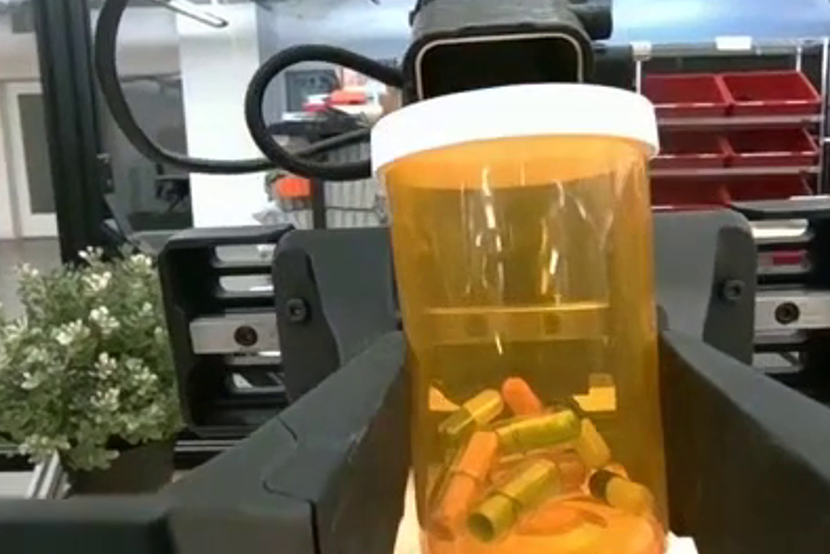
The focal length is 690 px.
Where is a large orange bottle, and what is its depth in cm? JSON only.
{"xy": [510, 163], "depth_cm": 8.9}
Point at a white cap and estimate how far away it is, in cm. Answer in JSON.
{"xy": [557, 108], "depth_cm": 8.9}
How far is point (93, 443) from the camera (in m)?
0.458
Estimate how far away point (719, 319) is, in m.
0.158
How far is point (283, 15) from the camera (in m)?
5.034
